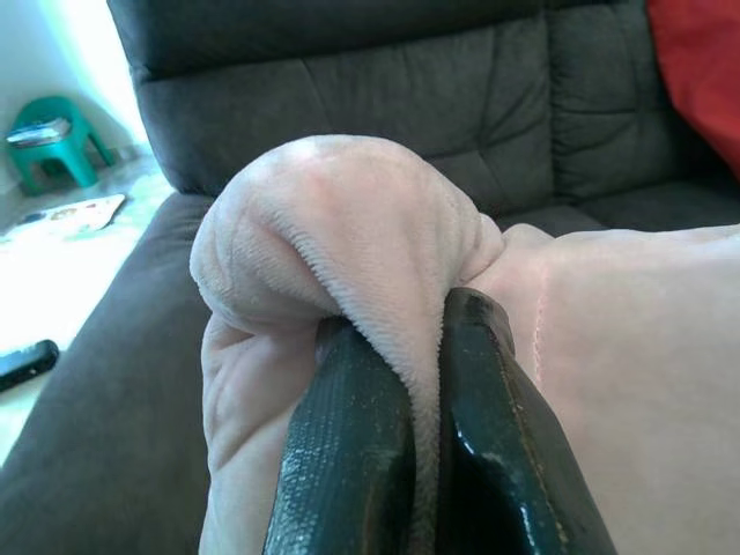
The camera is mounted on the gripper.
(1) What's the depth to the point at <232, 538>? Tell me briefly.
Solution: From the viewpoint of this photo, the point at <232, 538> is 103 millimeters away.
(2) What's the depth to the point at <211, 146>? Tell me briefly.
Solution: From the viewpoint of this photo, the point at <211, 146> is 727 millimeters away.
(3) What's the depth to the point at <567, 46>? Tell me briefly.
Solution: From the viewpoint of this photo, the point at <567, 46> is 790 millimeters away.
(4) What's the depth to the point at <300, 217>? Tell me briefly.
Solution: From the viewpoint of this photo, the point at <300, 217> is 72 millimeters away.
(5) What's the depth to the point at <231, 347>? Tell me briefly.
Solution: From the viewpoint of this photo, the point at <231, 347> is 121 millimeters away.
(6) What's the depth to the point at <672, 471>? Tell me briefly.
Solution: From the viewpoint of this photo, the point at <672, 471> is 91 millimeters away.
